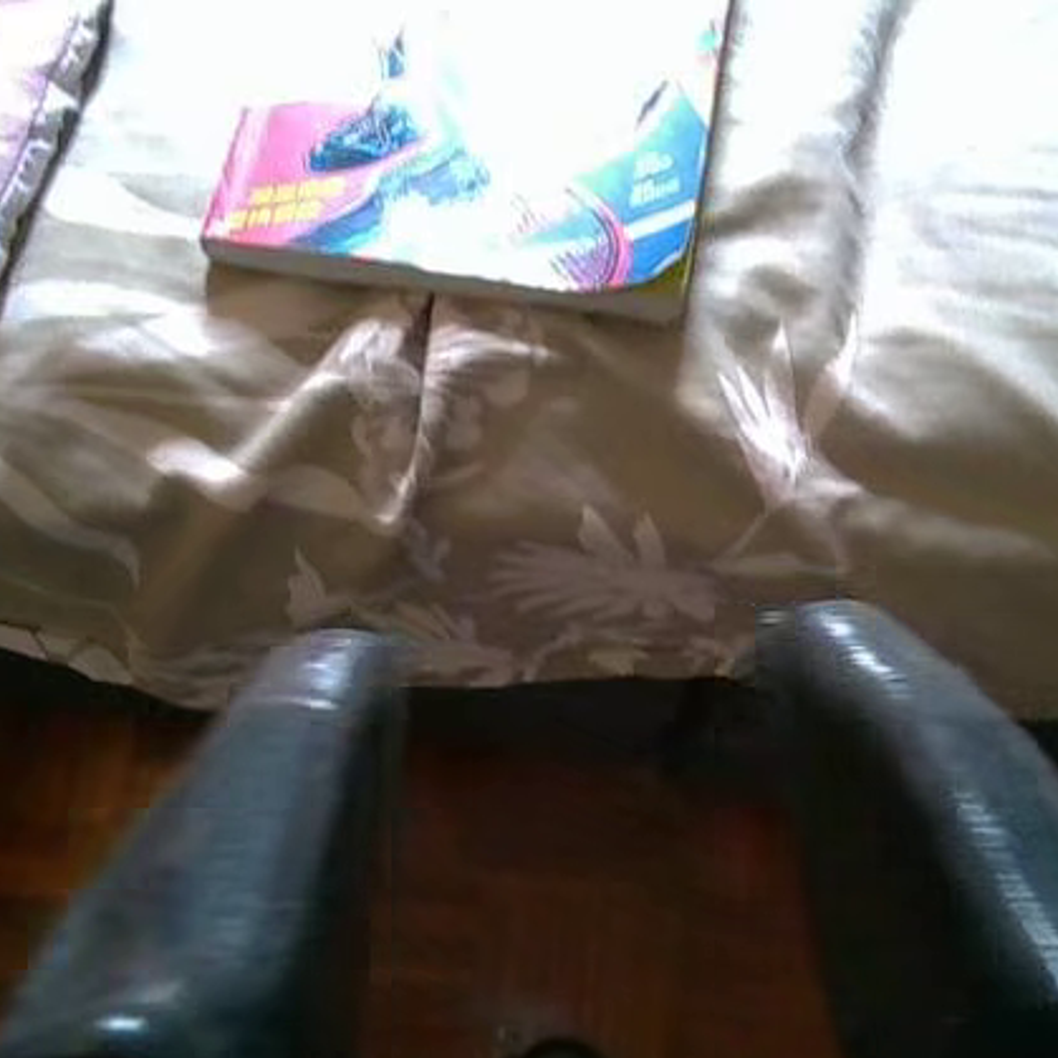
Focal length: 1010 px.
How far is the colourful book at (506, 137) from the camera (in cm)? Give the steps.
Actual size ≈ 12.2 cm
Endpoints: (256, 106), (704, 162)
Size in the image = √((704 - 256)² + (162 - 106)²) = 451 px
Depth = focal length · actual size / size in the image = 1010 · 12.2 / 451 = 27.3 cm
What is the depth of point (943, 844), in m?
0.065
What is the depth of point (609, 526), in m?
0.305
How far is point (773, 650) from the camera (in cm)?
9.5
